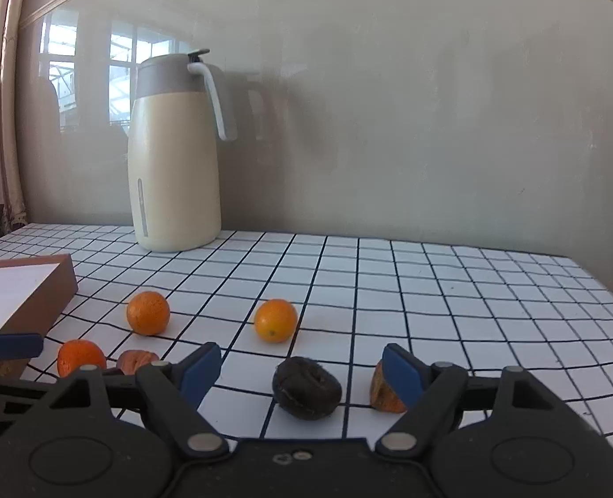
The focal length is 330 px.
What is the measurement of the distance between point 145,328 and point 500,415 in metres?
0.258

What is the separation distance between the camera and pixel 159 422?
0.201 ft

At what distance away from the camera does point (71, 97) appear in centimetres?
51.8

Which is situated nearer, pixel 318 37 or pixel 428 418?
pixel 428 418

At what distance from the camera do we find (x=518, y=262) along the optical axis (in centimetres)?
41.5

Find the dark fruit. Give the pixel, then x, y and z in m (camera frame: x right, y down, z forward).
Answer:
(308, 388), at (0.001, 0.079, 0.176)

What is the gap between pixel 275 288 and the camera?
34.3 centimetres

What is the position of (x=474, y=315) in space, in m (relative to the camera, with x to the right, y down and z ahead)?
(0.166, 0.063, 0.291)

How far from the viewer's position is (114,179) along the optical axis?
56.4 cm

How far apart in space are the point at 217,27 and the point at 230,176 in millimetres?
264

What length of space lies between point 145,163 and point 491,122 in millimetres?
505

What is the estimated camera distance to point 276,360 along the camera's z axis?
0.234m

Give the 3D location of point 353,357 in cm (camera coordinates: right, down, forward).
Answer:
(3.5, 8.2, 23.8)

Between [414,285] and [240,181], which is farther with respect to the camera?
[240,181]

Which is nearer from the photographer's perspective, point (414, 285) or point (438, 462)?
point (438, 462)

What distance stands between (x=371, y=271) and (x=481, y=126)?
0.969 ft

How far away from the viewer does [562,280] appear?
362 millimetres

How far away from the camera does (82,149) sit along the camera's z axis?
0.554 m
